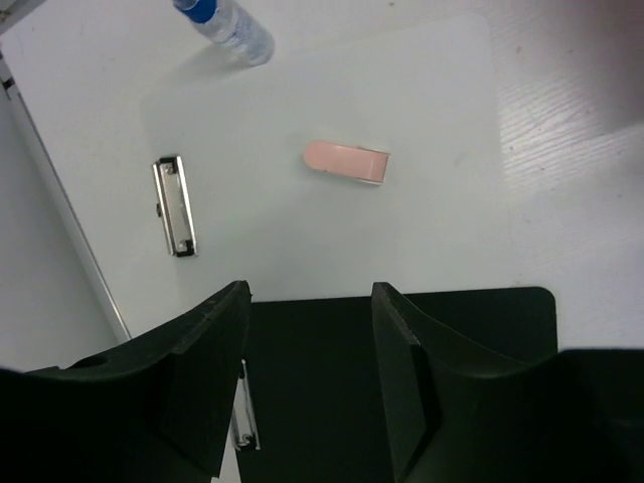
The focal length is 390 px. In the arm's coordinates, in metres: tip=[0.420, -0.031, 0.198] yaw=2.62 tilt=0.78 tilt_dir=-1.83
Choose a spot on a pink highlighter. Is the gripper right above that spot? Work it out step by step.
Pink highlighter: pixel (365, 165)
Spot straight below the gripper: (375, 236)
Error right in the image ~ -0.004 m
Error up in the image ~ 0.058 m
Image right, in the arm's axes = (cos(yaw), sin(yaw)) = (cos(2.62), sin(2.62)) = (-0.867, 0.498)
Image up, in the arm's axes = (-sin(yaw), cos(yaw)) = (-0.498, -0.867)
Move = error right * image right + error up * image up = -0.004 * (-0.867, 0.498) + 0.058 * (-0.498, -0.867) = (-0.025, -0.052) m
New position = tip + move = (0.420, -0.031) + (-0.025, -0.052) = (0.395, -0.083) m
Distance to move = sqrt((-0.025)**2 + (-0.052)**2) = 0.058 m
Lined up (within 0.02 m)? 0.058 >= 0.02, so no
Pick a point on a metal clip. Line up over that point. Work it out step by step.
Metal clip: pixel (173, 206)
Spot straight below the gripper: (375, 236)
Error right in the image ~ -0.194 m
Error up in the image ~ 0.025 m
Image right, in the arm's axes = (cos(yaw), sin(yaw)) = (cos(2.62), sin(2.62)) = (-0.867, 0.498)
Image up, in the arm's axes = (-sin(yaw), cos(yaw)) = (-0.498, -0.867)
Move = error right * image right + error up * image up = -0.194 * (-0.867, 0.498) + 0.025 * (-0.498, -0.867) = (0.156, -0.118) m
New position = tip + move = (0.420, -0.031) + (0.156, -0.118) = (0.576, -0.149) m
Distance to move = sqrt(0.156**2 + (-0.118)**2) = 0.196 m
Lined up before the move (within 0.02 m)? 0.196 >= 0.02, so no
